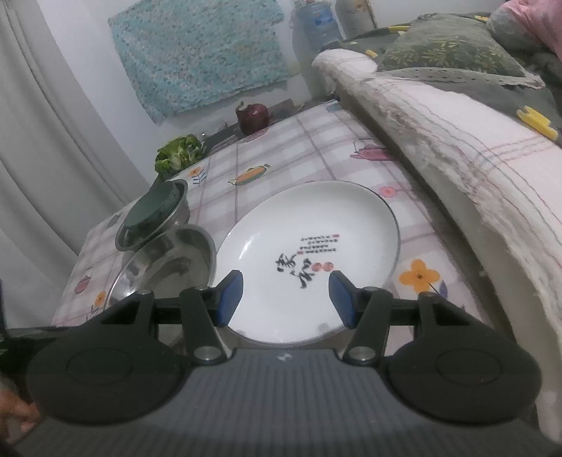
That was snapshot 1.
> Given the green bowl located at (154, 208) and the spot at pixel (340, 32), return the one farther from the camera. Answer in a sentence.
Of the green bowl located at (154, 208) and the spot at pixel (340, 32), the more remote from the camera is the spot at pixel (340, 32).
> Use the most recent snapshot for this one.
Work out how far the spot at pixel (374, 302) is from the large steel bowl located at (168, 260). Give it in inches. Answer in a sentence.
Taking depth into account, the spot at pixel (374, 302) and the large steel bowl located at (168, 260) are 12.7 in apart.
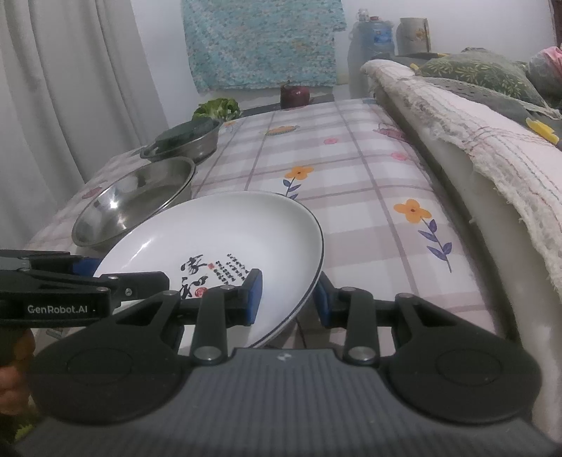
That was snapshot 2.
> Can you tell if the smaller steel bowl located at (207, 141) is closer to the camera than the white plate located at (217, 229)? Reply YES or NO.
NO.
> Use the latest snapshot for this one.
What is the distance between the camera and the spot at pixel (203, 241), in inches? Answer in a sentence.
The distance from the camera to the spot at pixel (203, 241) is 8.3 in.
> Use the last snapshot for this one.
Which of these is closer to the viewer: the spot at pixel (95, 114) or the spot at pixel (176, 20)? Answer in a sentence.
In the depth comparison of the spot at pixel (95, 114) and the spot at pixel (176, 20), the closer one is the spot at pixel (95, 114).
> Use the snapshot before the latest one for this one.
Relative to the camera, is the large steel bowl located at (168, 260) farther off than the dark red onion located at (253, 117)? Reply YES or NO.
NO.
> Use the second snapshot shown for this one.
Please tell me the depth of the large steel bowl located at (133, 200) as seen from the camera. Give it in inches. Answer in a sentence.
From the look of it, the large steel bowl located at (133, 200) is 13.7 in from the camera.
